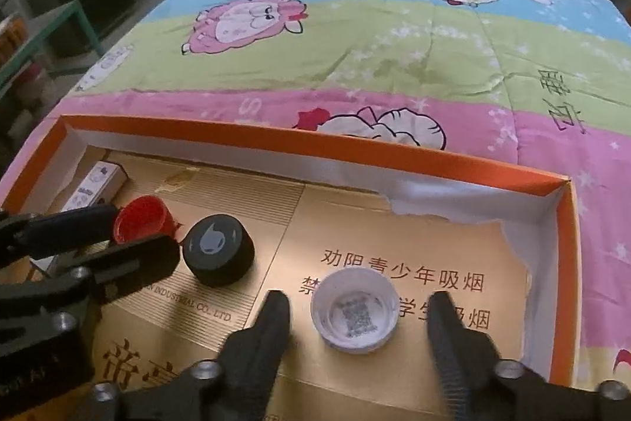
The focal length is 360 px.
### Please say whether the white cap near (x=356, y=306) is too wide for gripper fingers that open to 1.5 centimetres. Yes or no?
Yes.

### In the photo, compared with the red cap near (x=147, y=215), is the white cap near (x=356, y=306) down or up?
Down.

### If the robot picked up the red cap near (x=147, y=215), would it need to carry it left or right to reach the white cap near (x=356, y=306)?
Right.

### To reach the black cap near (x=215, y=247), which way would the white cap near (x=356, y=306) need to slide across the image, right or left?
Left.

